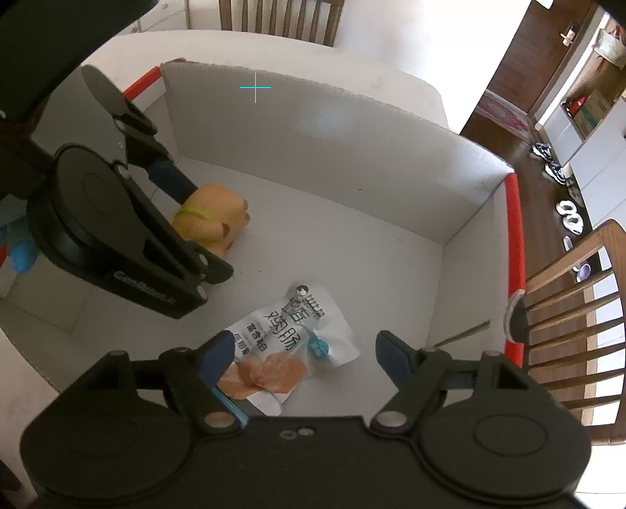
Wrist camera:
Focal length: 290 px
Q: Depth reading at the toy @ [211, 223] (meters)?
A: 0.175 m.
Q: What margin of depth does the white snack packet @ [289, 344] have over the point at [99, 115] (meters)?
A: 0.085 m.
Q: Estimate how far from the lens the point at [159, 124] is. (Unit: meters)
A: 0.202 m.
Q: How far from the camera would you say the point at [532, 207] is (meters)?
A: 1.396 m.
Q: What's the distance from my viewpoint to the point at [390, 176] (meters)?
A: 0.205 m.
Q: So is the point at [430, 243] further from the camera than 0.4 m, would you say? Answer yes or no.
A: No.
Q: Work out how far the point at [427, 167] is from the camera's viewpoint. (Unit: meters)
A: 0.185 m.
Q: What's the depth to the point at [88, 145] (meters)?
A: 0.086 m.
